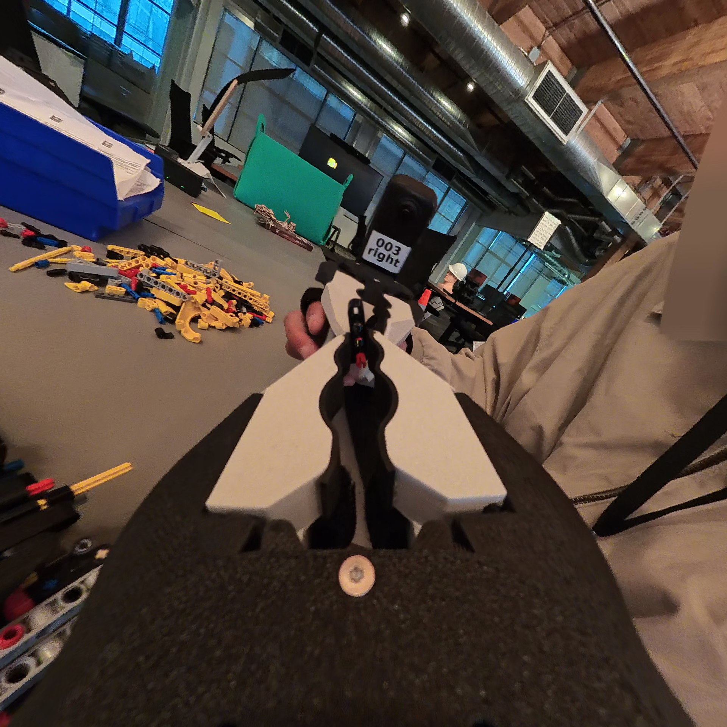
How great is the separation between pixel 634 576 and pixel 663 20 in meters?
4.480

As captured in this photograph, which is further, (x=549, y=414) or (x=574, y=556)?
(x=549, y=414)

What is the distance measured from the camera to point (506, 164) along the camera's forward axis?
16.366ft

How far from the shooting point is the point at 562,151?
340.5 cm

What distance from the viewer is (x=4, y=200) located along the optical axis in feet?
1.093

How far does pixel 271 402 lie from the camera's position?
91 mm

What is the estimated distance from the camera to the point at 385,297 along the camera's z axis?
0.770 feet

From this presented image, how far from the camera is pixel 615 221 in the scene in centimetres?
400.8

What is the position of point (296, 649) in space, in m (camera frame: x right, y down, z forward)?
(-0.009, 0.039, 0.042)

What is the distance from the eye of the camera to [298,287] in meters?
0.664

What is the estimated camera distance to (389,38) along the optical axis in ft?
13.351

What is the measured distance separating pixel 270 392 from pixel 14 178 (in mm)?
459

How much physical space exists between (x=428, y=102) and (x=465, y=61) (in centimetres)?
162.6

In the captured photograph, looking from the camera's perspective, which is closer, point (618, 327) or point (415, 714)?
point (415, 714)

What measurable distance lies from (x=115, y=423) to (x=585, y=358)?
1.356 feet

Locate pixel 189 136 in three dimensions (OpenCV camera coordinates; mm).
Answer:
(-1422, -1859, 2499)

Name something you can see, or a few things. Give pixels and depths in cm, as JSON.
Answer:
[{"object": "red pin", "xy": [359, 357], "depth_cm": 14.0}, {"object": "worktop", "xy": [118, 385], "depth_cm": 22.3}]

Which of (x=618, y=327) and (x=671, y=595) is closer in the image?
(x=671, y=595)
